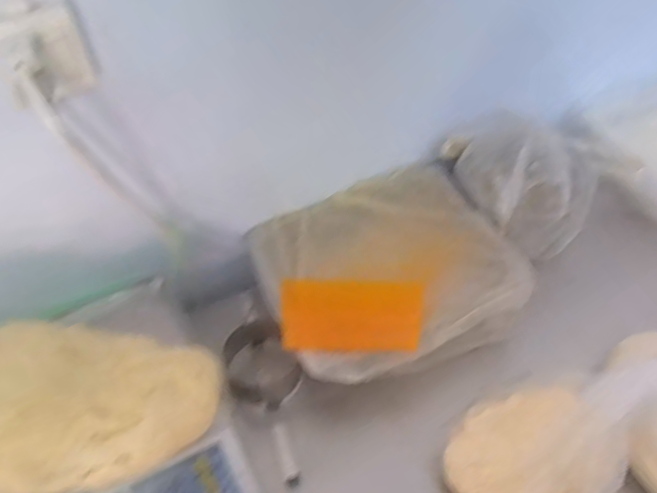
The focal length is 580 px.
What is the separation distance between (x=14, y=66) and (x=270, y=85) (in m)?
0.60

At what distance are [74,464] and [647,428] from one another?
0.61 m

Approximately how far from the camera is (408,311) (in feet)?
2.43

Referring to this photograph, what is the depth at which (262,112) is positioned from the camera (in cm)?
107.5

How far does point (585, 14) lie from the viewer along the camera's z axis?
104.9 centimetres

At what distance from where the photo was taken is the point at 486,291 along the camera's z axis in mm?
763

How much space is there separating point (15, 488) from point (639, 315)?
0.82 metres

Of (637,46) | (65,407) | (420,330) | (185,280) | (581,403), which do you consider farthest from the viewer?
(637,46)

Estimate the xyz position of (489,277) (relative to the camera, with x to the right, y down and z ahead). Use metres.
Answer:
(0.214, 0.041, 0.774)

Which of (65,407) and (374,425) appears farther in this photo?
(374,425)

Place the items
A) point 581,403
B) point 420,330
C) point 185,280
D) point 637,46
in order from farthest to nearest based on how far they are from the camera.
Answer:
point 637,46 > point 185,280 > point 420,330 > point 581,403

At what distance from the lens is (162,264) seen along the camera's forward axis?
817mm

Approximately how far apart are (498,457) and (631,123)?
2.277 feet

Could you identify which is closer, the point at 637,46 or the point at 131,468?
the point at 131,468

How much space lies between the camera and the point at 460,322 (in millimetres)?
739

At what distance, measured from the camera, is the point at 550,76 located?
107.5 centimetres

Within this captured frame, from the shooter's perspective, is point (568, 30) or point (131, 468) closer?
point (131, 468)

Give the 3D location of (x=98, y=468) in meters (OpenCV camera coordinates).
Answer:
(-0.226, 0.218, 0.574)

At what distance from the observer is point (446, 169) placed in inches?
35.24

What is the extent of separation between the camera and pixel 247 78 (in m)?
1.06

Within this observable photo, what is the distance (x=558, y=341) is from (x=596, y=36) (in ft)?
1.95

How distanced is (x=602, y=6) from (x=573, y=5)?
0.05m

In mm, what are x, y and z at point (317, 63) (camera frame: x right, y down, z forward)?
(-21, -350, 1116)
